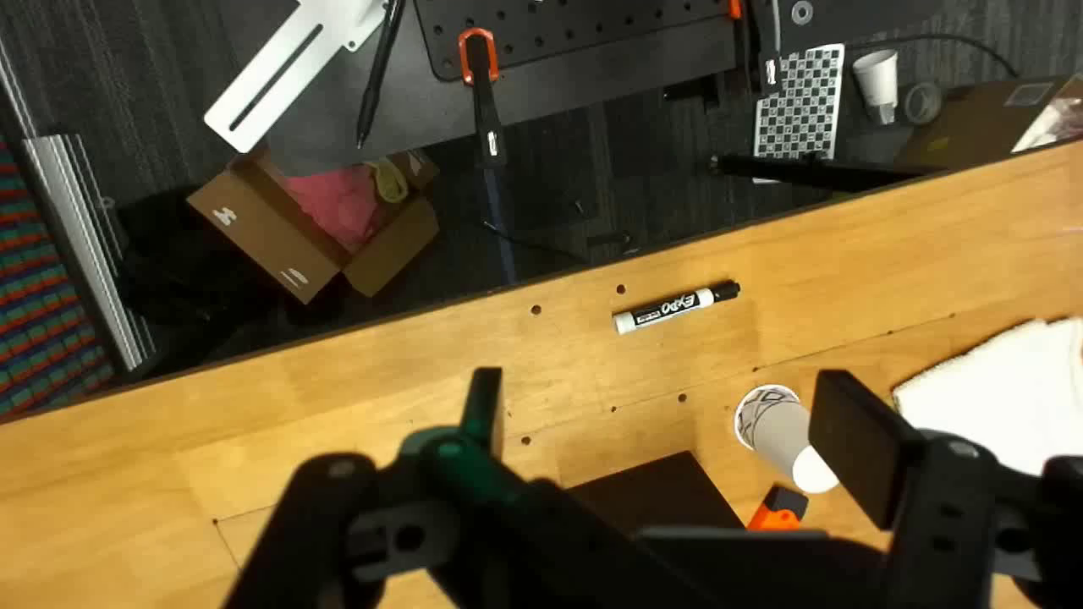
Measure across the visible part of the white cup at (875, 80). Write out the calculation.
Actual span: about 15.0 cm
Endpoints: (875, 52), (875, 118)
Apparent span = 118 - 52 = 66 px
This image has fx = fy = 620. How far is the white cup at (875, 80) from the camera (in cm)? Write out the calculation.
Depth = focal length * actual span / apparent span = 620 * 15.0 / 66 = 140.9 cm
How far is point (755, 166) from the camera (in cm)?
137.7
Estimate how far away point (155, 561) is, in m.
0.60
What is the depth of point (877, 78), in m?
1.45
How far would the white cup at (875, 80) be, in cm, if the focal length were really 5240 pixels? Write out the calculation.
Depth = focal length * actual span / apparent span = 5240 * 15.0 / 66 = 1190.9 cm
